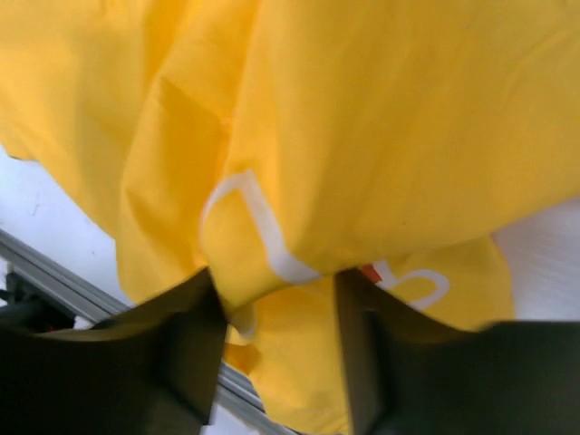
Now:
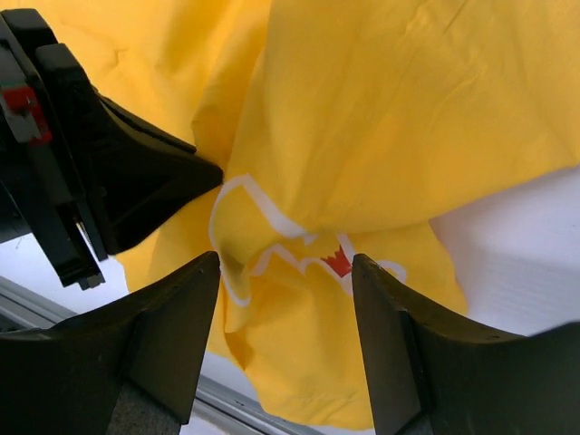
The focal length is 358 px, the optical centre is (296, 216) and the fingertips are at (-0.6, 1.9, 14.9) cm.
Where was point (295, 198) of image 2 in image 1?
[307, 225]
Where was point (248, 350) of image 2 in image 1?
[255, 353]
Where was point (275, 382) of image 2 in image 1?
[283, 392]
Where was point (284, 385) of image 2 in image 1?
[292, 396]
